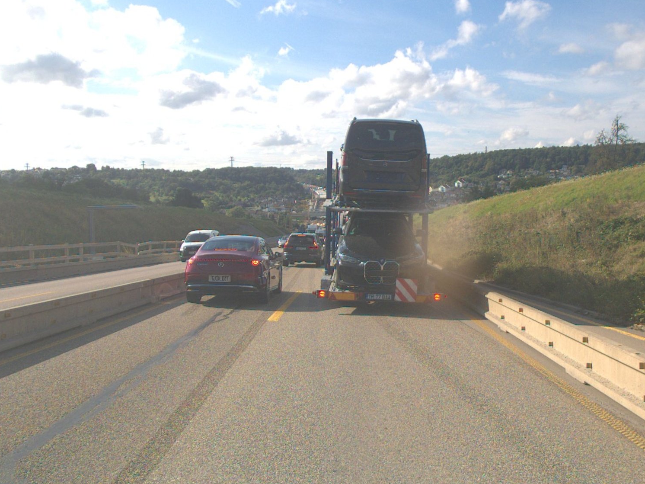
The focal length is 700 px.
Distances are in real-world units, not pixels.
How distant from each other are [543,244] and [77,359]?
24046 mm

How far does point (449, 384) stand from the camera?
729cm

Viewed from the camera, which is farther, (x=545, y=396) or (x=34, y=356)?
(x=34, y=356)

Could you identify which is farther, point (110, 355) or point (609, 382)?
point (110, 355)

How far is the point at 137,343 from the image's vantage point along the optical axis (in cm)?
993

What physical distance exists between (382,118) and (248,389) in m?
8.30

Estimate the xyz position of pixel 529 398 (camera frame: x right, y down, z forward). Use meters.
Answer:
(1.98, 1.43, 6.60)

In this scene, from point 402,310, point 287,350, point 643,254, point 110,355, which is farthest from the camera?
point 643,254

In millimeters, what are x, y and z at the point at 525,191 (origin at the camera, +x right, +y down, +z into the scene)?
(21102, -5003, 71592)

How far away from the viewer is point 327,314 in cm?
1377

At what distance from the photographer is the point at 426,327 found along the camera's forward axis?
1168cm

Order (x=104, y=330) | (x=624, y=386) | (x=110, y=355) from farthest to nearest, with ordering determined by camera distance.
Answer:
(x=104, y=330) > (x=110, y=355) > (x=624, y=386)

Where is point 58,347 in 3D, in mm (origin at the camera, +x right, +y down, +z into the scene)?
(-3567, 1361, 9680)

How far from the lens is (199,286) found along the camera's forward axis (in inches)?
570

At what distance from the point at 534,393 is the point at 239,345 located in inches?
172

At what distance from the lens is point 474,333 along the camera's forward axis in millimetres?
11001

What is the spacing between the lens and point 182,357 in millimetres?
8912

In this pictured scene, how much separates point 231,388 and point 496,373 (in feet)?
9.67

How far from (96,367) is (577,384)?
5.35 meters

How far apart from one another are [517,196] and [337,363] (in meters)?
66.5

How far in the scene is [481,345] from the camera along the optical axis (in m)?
9.89

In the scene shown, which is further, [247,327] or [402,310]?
[402,310]

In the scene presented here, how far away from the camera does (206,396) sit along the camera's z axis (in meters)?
6.79
